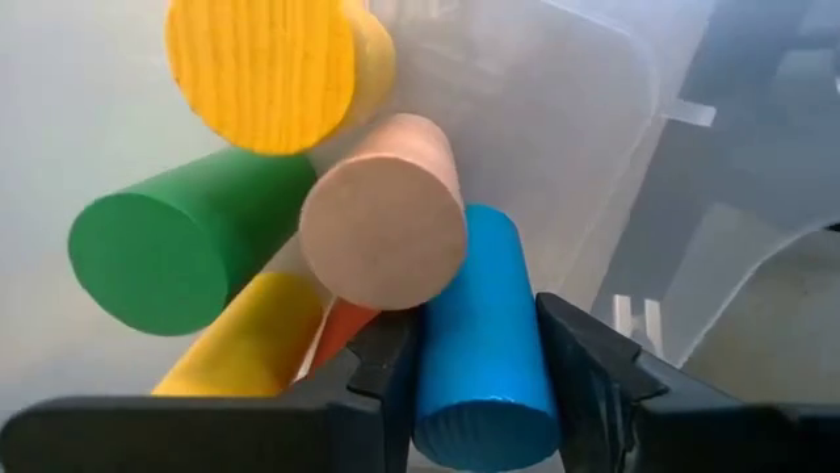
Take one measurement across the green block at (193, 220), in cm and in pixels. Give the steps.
True span: about 2.9 cm
Opposite edges: (173, 170), (227, 302)
Apparent span = sqrt((227 - 173)^2 + (302 - 170)^2) = 143 px
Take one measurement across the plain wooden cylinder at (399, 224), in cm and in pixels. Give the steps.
True span: about 2.9 cm
Opposite edges: (342, 162), (449, 280)
Apparent span = sqrt((449 - 342)^2 + (280 - 162)^2) = 159 px
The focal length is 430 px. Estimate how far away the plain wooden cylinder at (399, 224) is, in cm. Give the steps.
Depth = focal length * true span / apparent span = 430 * 2.9 / 159 = 7.8 cm
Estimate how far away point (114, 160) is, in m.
0.139
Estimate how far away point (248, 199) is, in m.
0.094
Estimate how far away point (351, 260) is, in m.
0.079
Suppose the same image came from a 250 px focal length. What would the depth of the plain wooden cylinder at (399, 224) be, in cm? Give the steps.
Depth = focal length * true span / apparent span = 250 * 2.9 / 159 = 4.6 cm
